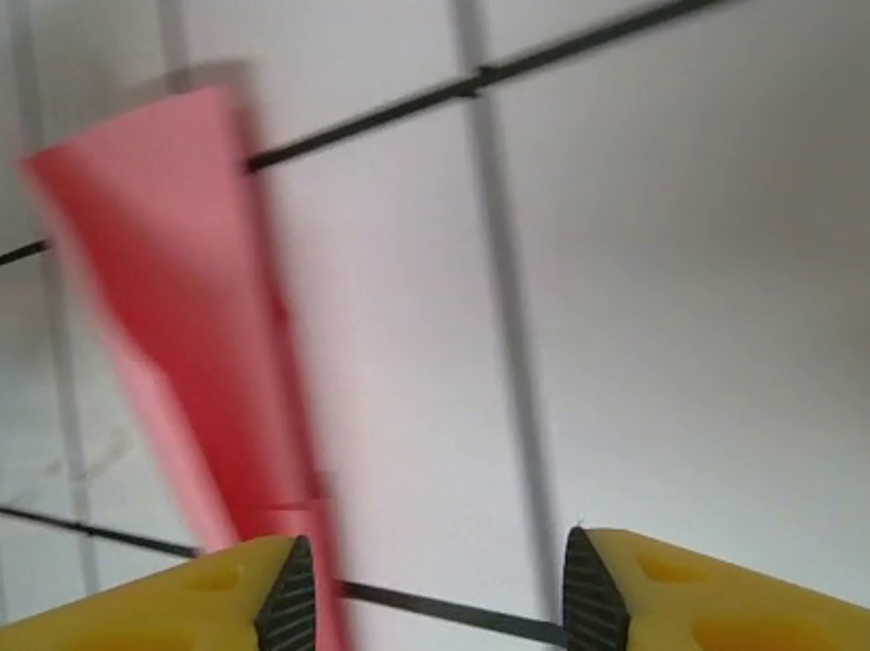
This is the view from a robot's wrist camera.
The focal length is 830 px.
Given the gripper's current pointing direction, how far ahead of the fingertips is the paper plane at pixel (x=181, y=326) (centimeters)? No need to be exact.
11 cm.
Looking at the image, is the paper plane at pixel (x=181, y=326) situated on the gripper's left or right?
Left.
